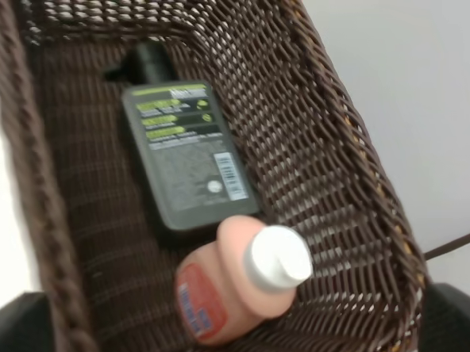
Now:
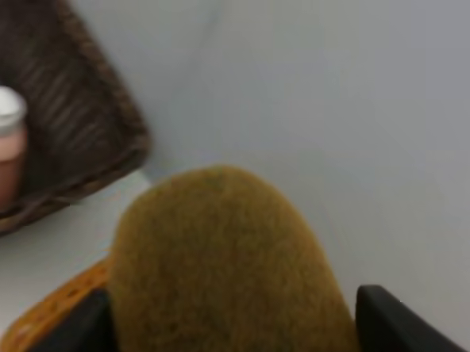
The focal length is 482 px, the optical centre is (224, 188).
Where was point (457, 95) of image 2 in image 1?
out of view
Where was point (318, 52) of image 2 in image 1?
out of view
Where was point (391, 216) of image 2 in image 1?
out of view
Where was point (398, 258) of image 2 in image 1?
out of view
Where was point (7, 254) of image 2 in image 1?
out of view
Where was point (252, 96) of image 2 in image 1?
out of view
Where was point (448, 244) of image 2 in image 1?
out of view
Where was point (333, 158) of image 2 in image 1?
out of view
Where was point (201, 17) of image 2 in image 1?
out of view
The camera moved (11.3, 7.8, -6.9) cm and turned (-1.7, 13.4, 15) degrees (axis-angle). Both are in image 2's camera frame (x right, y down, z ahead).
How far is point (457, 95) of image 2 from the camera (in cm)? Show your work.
Match in image 1: out of view, so can't triangulate
Estimated depth ≈ 25.7 cm
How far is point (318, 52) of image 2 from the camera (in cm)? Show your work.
Match in image 1: out of view, so can't triangulate
Estimated depth ≈ 29.9 cm
